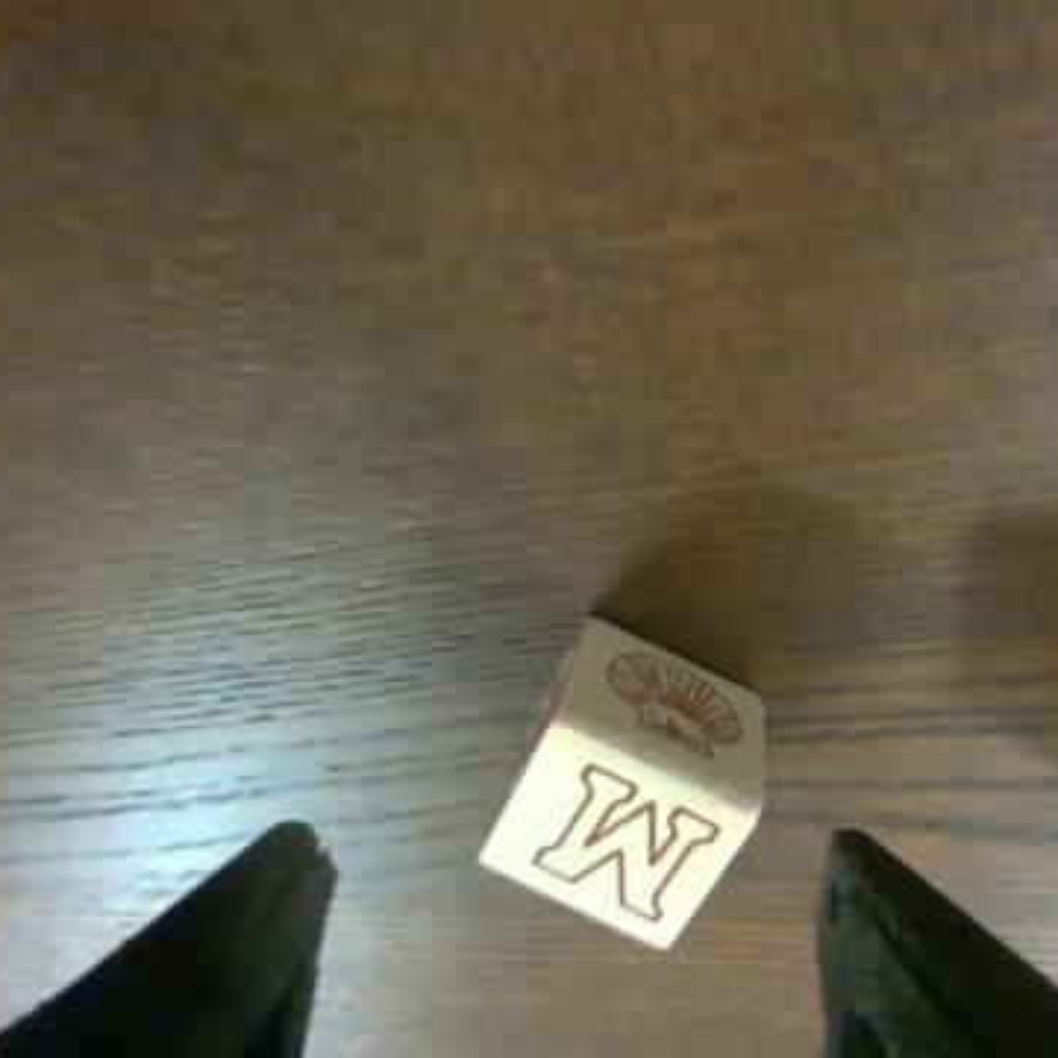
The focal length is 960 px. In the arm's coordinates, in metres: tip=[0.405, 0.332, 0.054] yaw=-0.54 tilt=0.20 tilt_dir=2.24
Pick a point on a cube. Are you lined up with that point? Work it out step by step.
Cube: pixel (636, 794)
Going straight down, the gripper lands at: (612, 697)
Offset right in the picture ≈ 0.004 m
Offset up in the picture ≈ -0.010 m
Picture right, in the arm's axes = (cos(yaw), sin(yaw)) = (cos(-0.54), sin(-0.54)) = (0.858, -0.514)
Picture up, in the arm's axes = (-sin(yaw), cos(yaw)) = (0.514, 0.858)
Move = offset right × picture right + offset up × picture up = 0.004 × (0.858, -0.514) + (-0.010) × (0.514, 0.858) = (-0.002, -0.011) m
Goal = tip + move = (0.405, 0.332) + (-0.002, -0.011) = (0.403, 0.321) m
Distance to move = √((-0.002)² + (-0.011)²) = 0.011 m
Lined up (within 0.02 m)? 0.011 < 0.02, so yes
